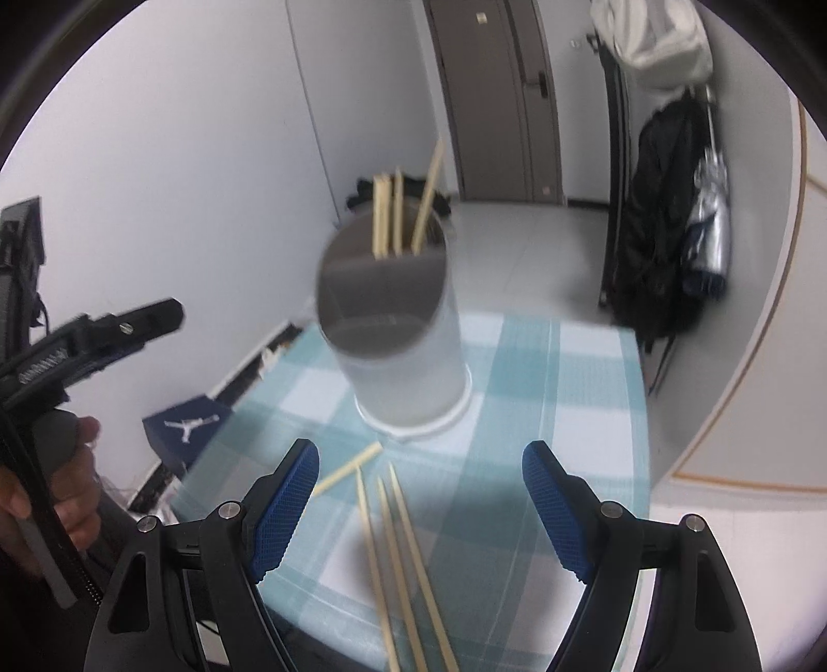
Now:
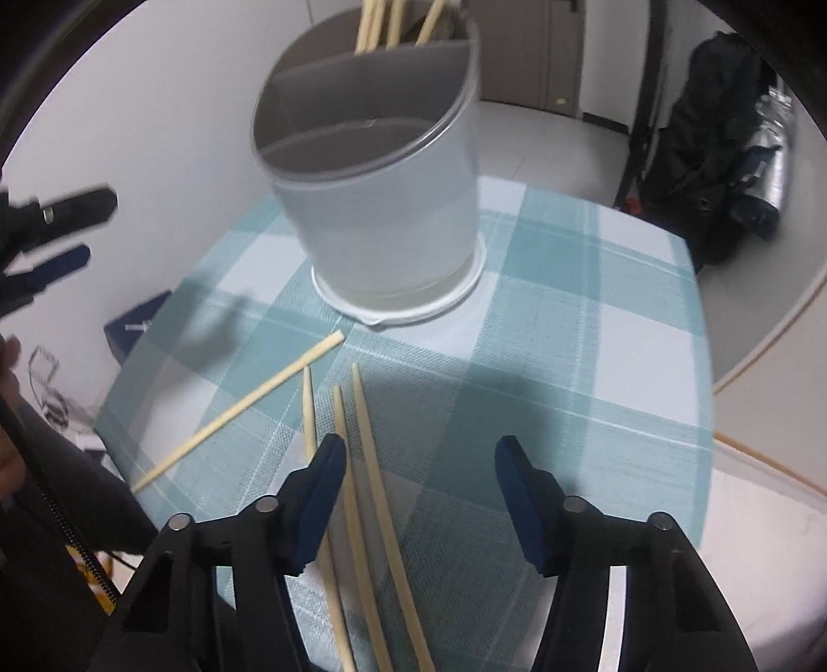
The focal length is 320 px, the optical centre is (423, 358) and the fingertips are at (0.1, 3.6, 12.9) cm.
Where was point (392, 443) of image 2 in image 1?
[418, 510]
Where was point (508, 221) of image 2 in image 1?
[490, 351]
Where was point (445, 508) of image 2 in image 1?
[453, 546]
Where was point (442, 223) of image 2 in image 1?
[440, 373]
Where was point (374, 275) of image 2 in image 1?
[401, 409]
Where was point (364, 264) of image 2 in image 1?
[394, 404]
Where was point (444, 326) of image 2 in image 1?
[448, 437]
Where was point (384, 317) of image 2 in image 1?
[408, 433]
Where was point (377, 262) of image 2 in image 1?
[402, 402]
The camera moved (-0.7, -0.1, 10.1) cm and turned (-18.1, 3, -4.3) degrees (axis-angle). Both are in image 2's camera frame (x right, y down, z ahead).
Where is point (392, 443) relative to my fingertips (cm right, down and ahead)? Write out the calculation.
Match in image 1: (418, 510)
Lens distortion: too large to triangulate
Estimated depth ≈ 15.5 cm
Right of the camera = (x − centre x) × depth ÷ focal length = (392 − 423) × 15.5 ÷ 320 = -1.5 cm
Down from the camera = (y − centre y) × depth ÷ focal length = (443 − 358) × 15.5 ÷ 320 = 4.1 cm
From the fingertips = (right, down, depth) − fingertips = (-1.5, 4.1, 15.5) − (0.1, 3.6, 12.9) = (-1.6, 0.5, 2.6) cm
Between the fingers? no
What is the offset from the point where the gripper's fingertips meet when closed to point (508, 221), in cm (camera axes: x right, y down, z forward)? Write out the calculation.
Match in image 1: (490, 351)
Lens distortion: too large to triangulate
Estimated depth ≈ 23.5 cm
Right of the camera ≈ 6.9 cm
Down from the camera ≈ -11.1 cm
From the fingertips = (right, down, depth) − fingertips = (6.9, -11.1, 23.5) − (0.1, 3.6, 12.9) = (6.8, -14.7, 10.6) cm
Between the fingers? no
